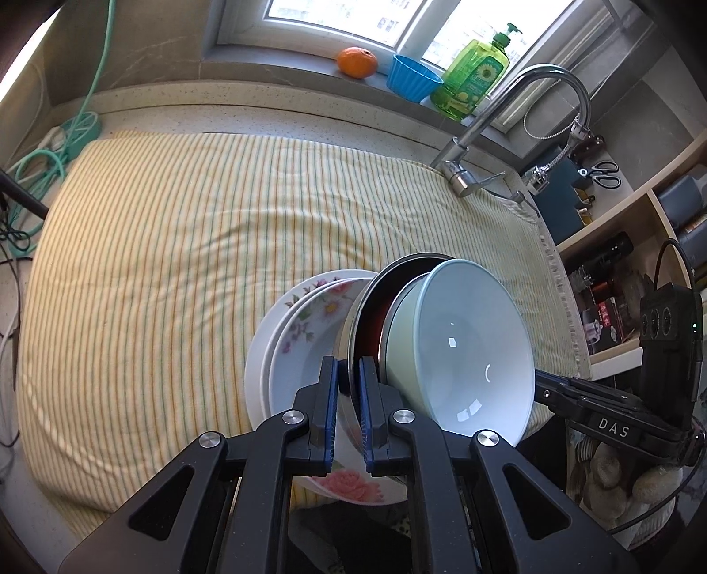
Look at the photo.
From the lens, the point at [461, 351] is about 14.2 centimetres away.
From the lens, the point at [480, 206] is about 44.3 centimetres away.
From the lens, the point at [323, 456] is about 6.6 centimetres away.
From the lens, the point at [449, 512] is about 4.1 centimetres away.
